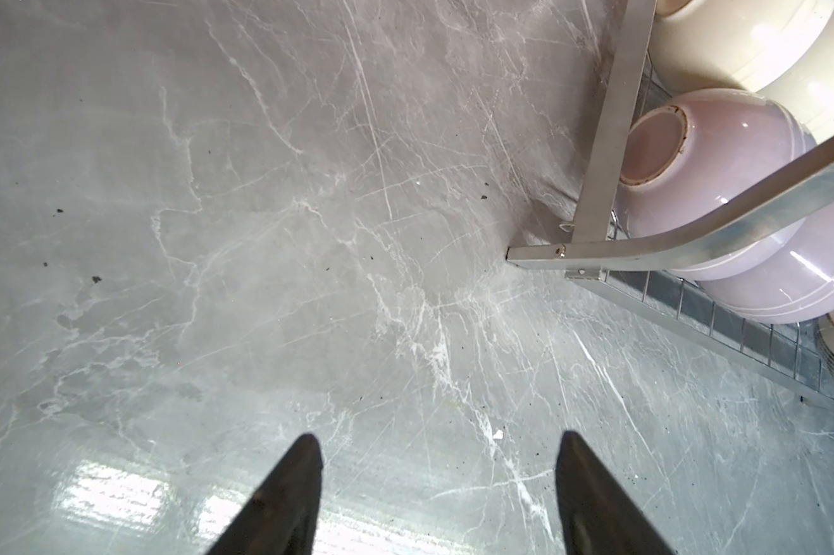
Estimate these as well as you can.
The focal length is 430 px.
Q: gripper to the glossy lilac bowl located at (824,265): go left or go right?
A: Right
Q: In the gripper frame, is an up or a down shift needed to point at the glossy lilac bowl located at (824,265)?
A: Down
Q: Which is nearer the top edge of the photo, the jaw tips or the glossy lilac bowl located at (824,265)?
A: The glossy lilac bowl located at (824,265)
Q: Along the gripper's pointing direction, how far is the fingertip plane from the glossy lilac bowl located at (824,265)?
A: 143 mm
